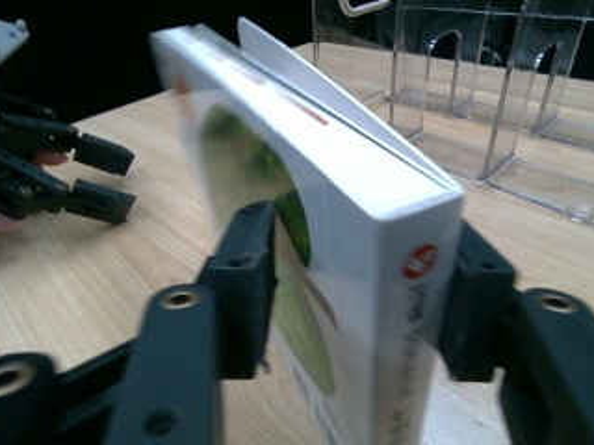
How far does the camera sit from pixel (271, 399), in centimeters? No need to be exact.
Around 17 cm.

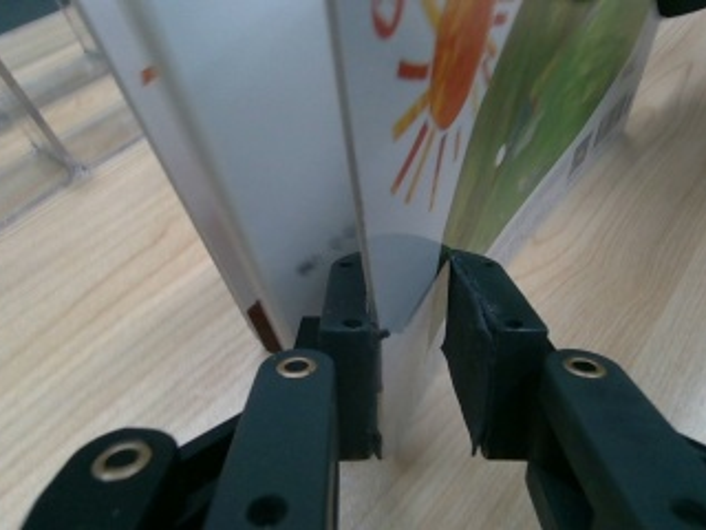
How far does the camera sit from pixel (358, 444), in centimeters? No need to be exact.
Around 8 cm.

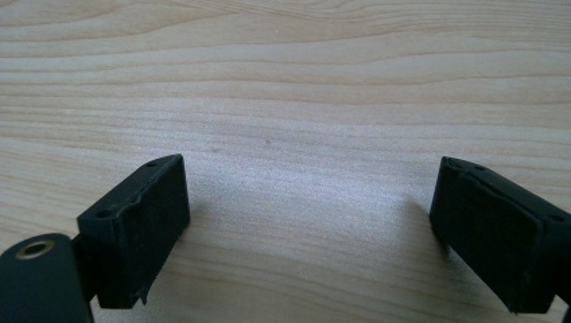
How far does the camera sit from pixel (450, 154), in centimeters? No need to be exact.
Around 11 cm.

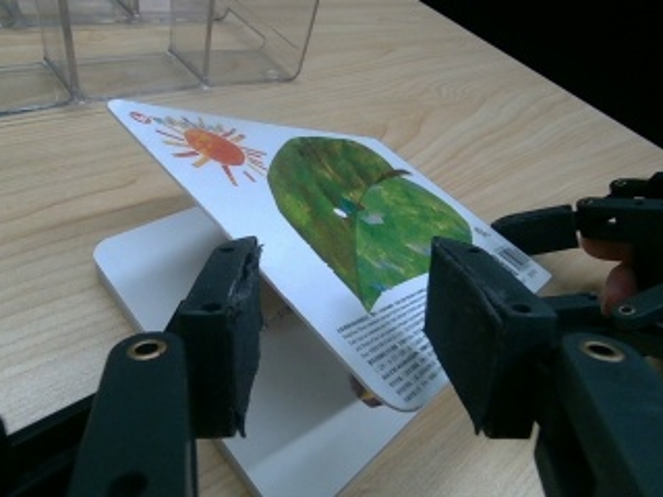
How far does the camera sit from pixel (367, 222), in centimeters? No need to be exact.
Around 15 cm.

